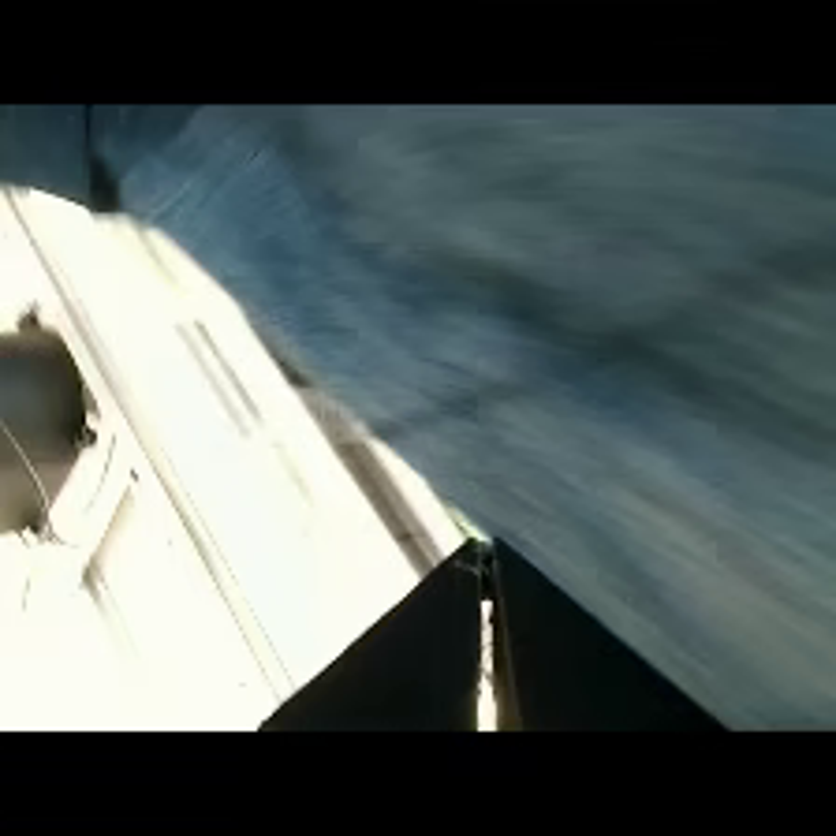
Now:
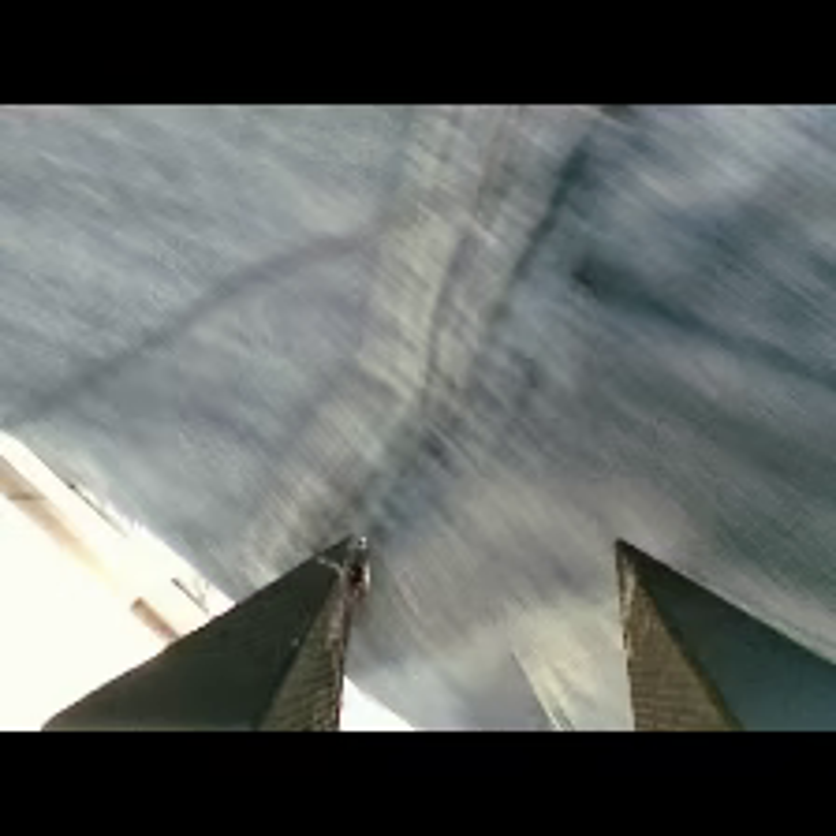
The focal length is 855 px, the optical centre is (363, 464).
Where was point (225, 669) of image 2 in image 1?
on the gripper
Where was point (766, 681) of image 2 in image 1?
on the gripper
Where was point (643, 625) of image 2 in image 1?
on the gripper
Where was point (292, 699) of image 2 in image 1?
on the gripper
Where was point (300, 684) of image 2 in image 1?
on the gripper
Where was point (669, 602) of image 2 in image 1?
on the gripper
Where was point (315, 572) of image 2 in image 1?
on the gripper
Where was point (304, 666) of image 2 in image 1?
on the gripper
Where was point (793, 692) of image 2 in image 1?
on the gripper
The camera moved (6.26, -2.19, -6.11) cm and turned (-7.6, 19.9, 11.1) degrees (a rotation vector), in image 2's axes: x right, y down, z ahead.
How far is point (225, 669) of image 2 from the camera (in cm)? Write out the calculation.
Same point in image 1: it moves with the camera, so can't triangulate
Depth ≈ 11.2 cm
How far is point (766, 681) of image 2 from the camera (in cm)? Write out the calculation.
Same point in image 1: it moves with the camera, so can't triangulate
Depth ≈ 10.8 cm
